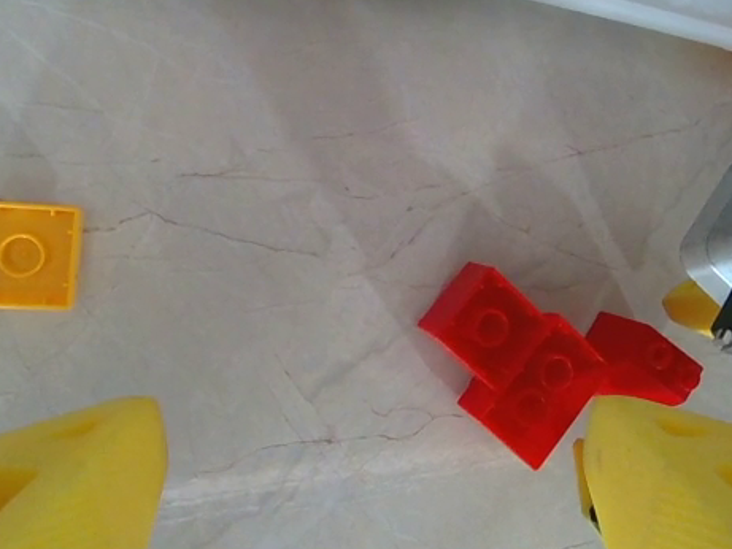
[request] If y increases upward from the bottom of the image, is the y of the yellow tile at <18, 246> minus the y of the red lego at <650, 367> negative or positive?
[reply] positive
[request] If the arm picks up objects in order from the right of the image to the left, which does it grab first, the yellow tile at <18, 246> or the red lego at <650, 367>?
[reply] the red lego
[request] If you trim the photo inward from its left edge, which gets cut off first, the red lego at <650, 367> or the yellow tile at <18, 246>?
[reply] the yellow tile
[request] Scanning upward from the bottom edge of the image, which of the red lego at <650, 367> or the yellow tile at <18, 246> do you hit last?
[reply] the yellow tile
